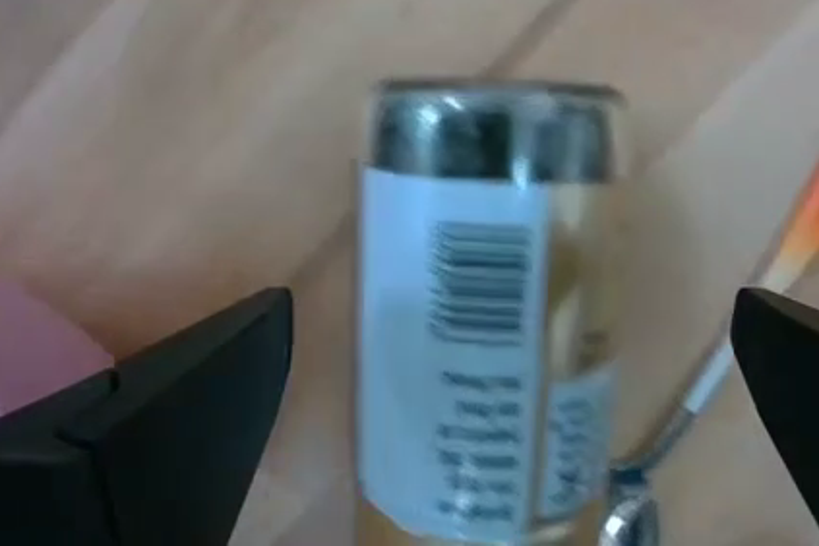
Is the gripper's aim off the orange-handled utensil located at (814, 233) by no more than 5 centimetres?

nope

What left-right shift would put the TCP in line with the small can located at (492, 330)? Use a full sentence.

Relative to the jaws, the side-to-side position of the small can located at (492, 330) is 0.4 centimetres left.

My hand camera: how far up or down to the small can located at (492, 330) from my aim? Use a full sentence.

The up/down offset of the small can located at (492, 330) from the tool axis, in the gripper frame, is 0.4 centimetres down.

